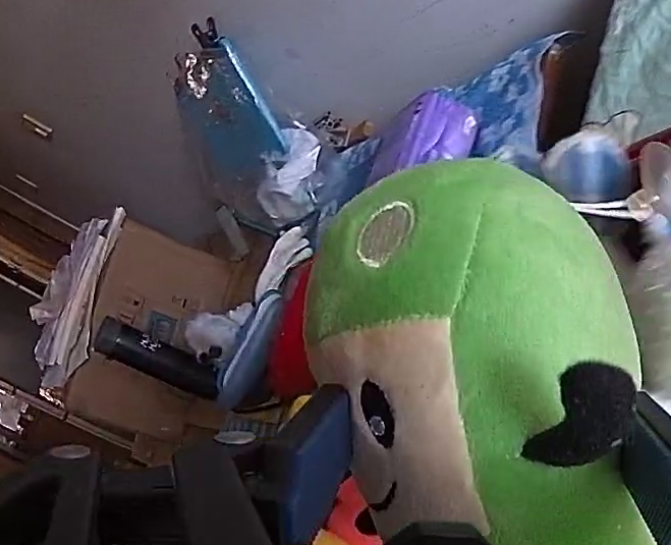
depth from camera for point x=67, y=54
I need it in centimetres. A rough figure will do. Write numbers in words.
one hundred thirty-three centimetres
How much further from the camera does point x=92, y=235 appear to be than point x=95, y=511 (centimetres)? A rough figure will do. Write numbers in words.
one hundred thirty-three centimetres
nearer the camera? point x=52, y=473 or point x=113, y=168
point x=52, y=473
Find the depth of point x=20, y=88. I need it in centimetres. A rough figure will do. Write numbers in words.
one hundred fifty-eight centimetres
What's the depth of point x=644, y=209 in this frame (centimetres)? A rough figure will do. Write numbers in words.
twenty-three centimetres
